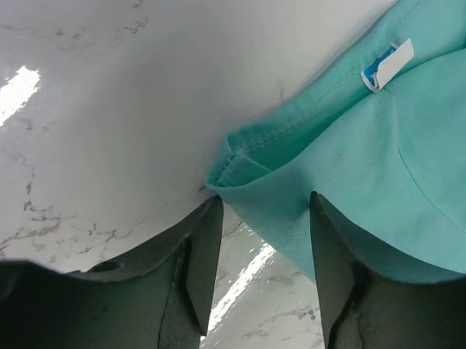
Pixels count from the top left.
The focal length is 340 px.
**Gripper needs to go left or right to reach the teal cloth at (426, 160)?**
right

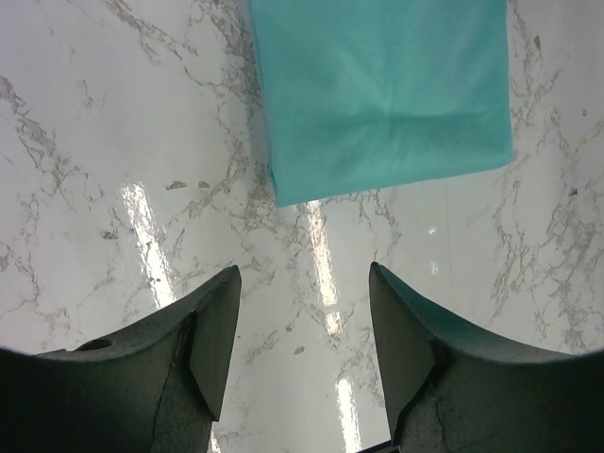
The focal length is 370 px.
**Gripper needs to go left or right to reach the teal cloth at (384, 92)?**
right

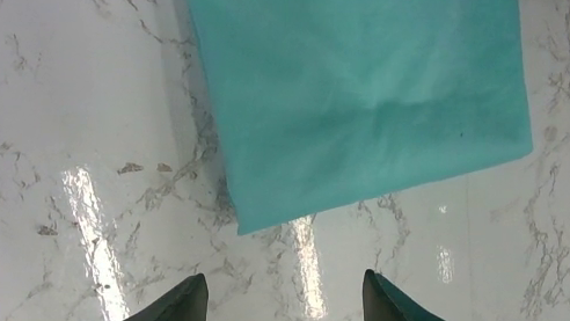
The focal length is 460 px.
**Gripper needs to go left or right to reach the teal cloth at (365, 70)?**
right

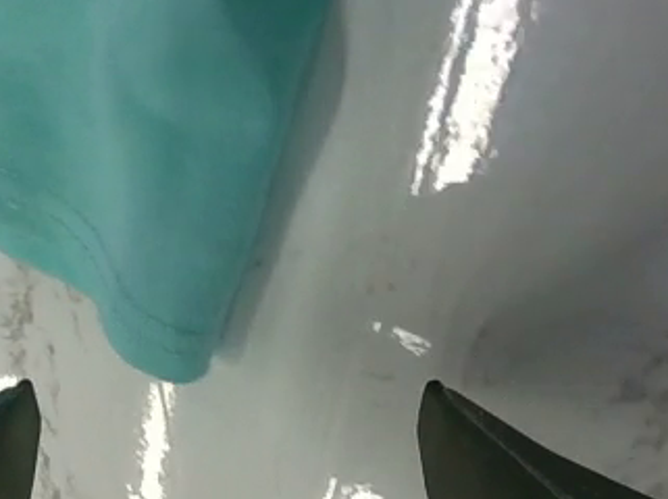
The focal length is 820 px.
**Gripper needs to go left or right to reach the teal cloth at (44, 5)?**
left

